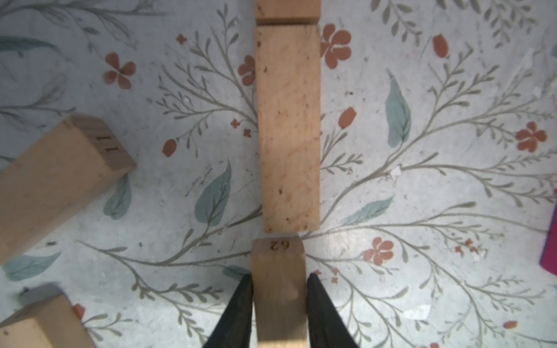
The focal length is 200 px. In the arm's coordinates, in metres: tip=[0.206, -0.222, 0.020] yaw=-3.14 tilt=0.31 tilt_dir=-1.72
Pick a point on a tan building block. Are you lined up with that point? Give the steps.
Tan building block: pixel (279, 295)
Spot straight below the gripper: (278, 283)
Offset right in the image ≈ -0.001 m
Offset up in the image ≈ 0.004 m
Image right, in the arm's axes = (cos(yaw), sin(yaw)) = (cos(-3.14), sin(-3.14)) = (-1.000, -0.002)
Image up, in the arm's axes = (-sin(yaw), cos(yaw)) = (0.002, -1.000)
Move = offset right × image right + offset up × image up = -0.001 × (-1.000, -0.002) + 0.004 × (0.002, -1.000) = (0.001, -0.004) m
Goal = tip + move = (0.206, -0.222) + (0.001, -0.004) = (0.207, -0.226) m
Length of the move = √(0.001² + (-0.004)²) = 0.004 m
Lined up (within 0.02 m)? 0.004 < 0.02, so yes
